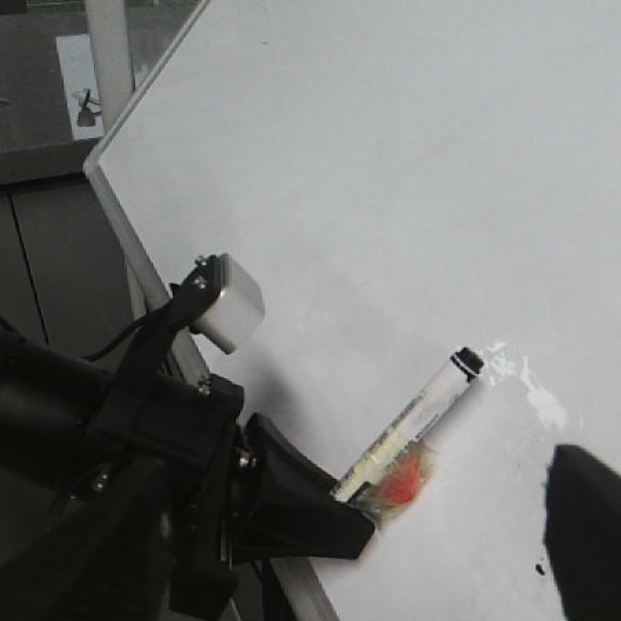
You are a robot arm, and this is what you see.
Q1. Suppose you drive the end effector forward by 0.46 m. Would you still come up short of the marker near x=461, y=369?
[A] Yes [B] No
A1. B

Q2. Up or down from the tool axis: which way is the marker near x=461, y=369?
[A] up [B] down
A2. B

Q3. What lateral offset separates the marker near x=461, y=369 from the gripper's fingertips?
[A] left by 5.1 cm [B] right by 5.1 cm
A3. B

